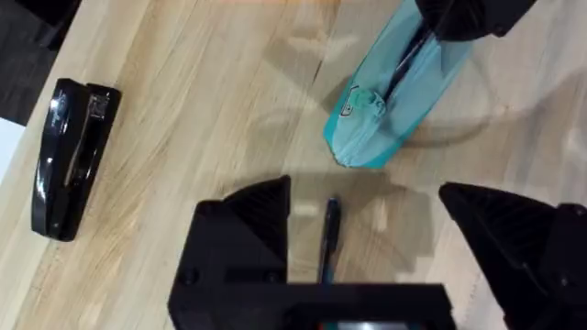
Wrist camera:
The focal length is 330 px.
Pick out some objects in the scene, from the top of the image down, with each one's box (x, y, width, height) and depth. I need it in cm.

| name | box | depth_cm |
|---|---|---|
| teal zippered pouch | [324, 0, 148, 169] | 30.1 |
| black stapler | [31, 79, 90, 162] | 35.7 |
| black pen | [318, 197, 23, 87] | 35.9 |

